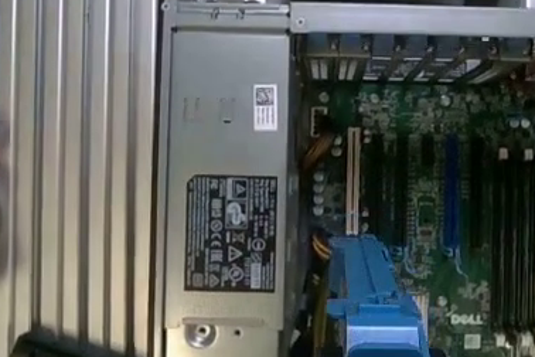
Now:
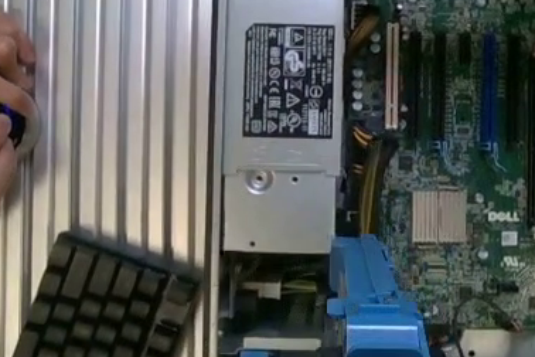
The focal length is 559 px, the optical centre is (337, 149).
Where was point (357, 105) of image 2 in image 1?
[317, 210]
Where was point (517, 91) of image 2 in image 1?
[481, 193]
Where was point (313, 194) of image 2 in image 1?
[256, 348]
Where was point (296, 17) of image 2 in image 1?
[238, 168]
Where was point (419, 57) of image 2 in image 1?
[381, 159]
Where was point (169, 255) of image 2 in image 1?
[131, 355]
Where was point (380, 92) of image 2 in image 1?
[341, 195]
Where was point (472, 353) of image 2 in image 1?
out of view
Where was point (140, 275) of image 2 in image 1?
out of view
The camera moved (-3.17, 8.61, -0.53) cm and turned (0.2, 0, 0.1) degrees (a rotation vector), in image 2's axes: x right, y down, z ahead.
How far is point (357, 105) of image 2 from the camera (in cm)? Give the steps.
In image 1: (317, 210)
Lens distortion: small
With the camera's turn undone = (317, 210) rotated by (-0.2, 0, -0.1) degrees = (317, 212)
Shift in y = 212 - 105 = 107 px
Pixels from centre = 212 - 149 = 63 px
Depth = (focal length * move down - pixels from centre * move ahead) / shift = (559 * 8.61 - 63 * (-0.53)) / 107 = (4812.99 - (-33.39)) / 107 = 4846.38 / 107 = 45.3 cm
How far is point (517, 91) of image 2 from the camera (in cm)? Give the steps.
In image 1: (481, 193)
Lens distortion: small
With the camera's turn undone = (481, 193) rotated by (-0.2, 0, -0.1) degrees = (481, 195)
Shift in y = 195 - 91 = 104 px
Pixels from centre = 195 - 149 = 46 px
Depth = (focal length * move down - pixels from centre * move ahead) / shift = (559 * 8.61 - 46 * (-0.53)) / 104 = (4812.99 - (-24.38)) / 104 = 4837.37 / 104 = 46.5 cm
